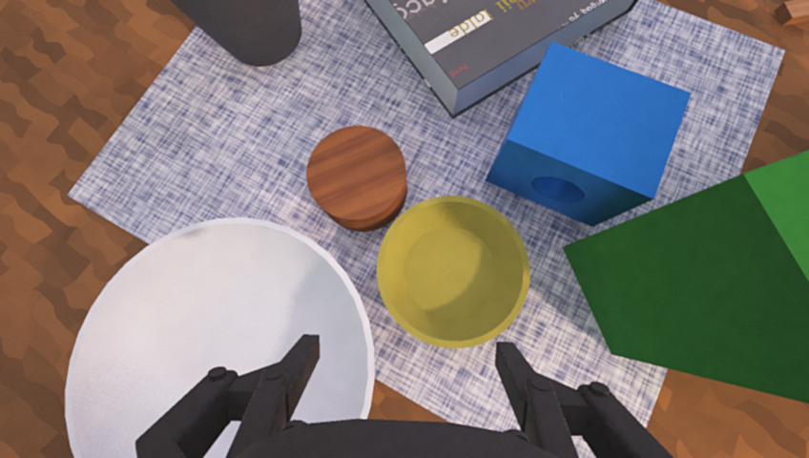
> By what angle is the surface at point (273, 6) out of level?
around 81 deg
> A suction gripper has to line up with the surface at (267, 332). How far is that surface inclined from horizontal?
around 0 deg
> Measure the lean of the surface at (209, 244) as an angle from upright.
around 30 deg
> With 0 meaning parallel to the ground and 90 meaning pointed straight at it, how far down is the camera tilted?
around 77 deg
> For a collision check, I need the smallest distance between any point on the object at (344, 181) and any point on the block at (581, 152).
around 4.9 cm
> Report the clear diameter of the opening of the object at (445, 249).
around 7.5 cm
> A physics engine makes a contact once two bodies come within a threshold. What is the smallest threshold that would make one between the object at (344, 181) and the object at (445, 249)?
around 0.6 cm
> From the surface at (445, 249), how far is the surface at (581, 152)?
around 8.8 cm
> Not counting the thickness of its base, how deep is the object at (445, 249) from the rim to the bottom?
around 1.6 cm
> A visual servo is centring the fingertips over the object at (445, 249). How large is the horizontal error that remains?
around 4.2 cm
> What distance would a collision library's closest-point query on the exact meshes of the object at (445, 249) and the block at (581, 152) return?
around 2.1 cm
